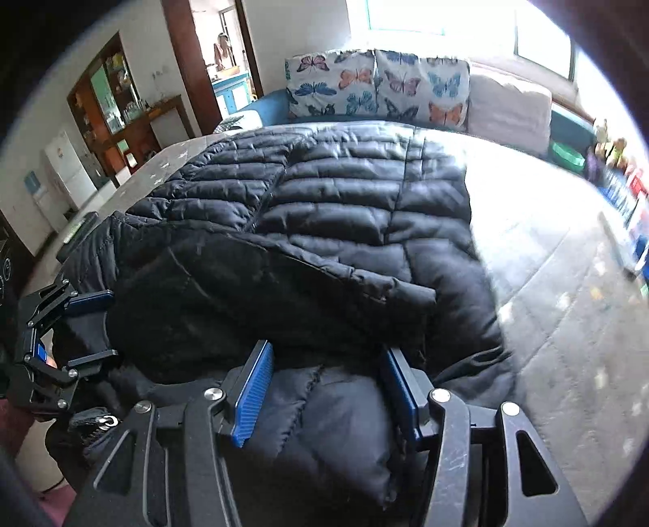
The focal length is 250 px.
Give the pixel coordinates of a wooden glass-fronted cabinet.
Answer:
(114, 97)

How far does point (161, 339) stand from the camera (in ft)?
0.455

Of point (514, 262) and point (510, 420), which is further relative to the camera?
point (514, 262)

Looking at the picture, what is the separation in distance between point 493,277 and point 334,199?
0.167 m

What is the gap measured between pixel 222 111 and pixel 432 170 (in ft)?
9.741

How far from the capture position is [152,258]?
15.0 cm

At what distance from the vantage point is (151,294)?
0.143m

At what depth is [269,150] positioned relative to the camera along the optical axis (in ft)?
1.052

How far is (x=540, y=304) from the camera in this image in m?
0.166

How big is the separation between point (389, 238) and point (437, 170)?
110 mm

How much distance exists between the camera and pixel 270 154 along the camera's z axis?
31.4 centimetres

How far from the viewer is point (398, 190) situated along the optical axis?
22.1cm

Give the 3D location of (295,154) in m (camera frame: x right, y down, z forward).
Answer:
(-0.042, -0.170, 0.306)

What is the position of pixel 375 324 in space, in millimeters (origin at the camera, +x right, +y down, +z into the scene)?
(25, 23, 126)

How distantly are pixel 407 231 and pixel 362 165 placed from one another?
4.41 inches

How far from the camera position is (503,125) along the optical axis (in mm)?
1011

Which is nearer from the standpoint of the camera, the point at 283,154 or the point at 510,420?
the point at 510,420

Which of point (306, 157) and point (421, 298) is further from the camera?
point (306, 157)
